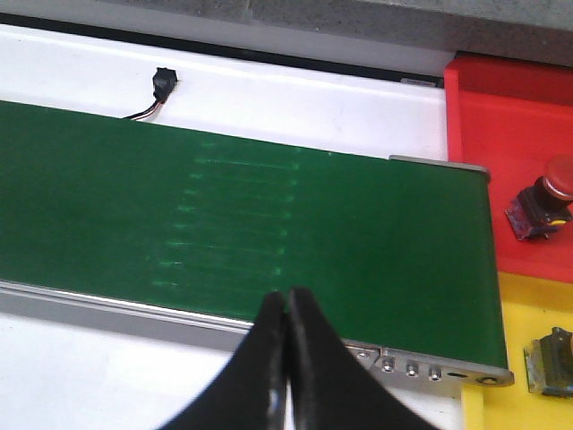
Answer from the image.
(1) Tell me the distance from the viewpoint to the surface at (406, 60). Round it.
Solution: 48 cm.
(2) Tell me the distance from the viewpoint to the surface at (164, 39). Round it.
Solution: 52 cm.
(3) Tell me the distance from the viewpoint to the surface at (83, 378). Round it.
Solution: 32 cm.
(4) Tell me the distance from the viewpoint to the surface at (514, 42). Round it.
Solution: 43 cm.
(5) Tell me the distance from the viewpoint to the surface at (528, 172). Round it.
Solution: 43 cm.
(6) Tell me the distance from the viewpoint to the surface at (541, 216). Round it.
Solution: 36 cm.
